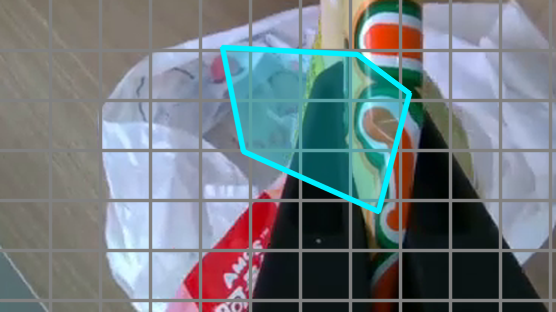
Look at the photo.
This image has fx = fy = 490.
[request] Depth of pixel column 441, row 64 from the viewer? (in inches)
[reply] 11.4 inches.
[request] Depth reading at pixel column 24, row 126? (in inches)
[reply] 15.4 inches.
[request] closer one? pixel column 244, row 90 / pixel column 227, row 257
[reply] Pixel column 227, row 257.
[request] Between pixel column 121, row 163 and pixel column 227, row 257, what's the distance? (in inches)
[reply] 7.9 inches.
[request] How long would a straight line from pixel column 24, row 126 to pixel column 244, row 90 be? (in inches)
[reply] 6.7 inches.
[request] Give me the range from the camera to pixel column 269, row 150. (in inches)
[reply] 14.6 inches.
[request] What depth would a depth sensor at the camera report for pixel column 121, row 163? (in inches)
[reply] 11.9 inches.
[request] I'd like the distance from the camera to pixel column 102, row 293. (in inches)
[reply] 13.7 inches.
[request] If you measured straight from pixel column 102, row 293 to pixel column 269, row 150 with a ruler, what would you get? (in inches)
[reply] 5.9 inches.
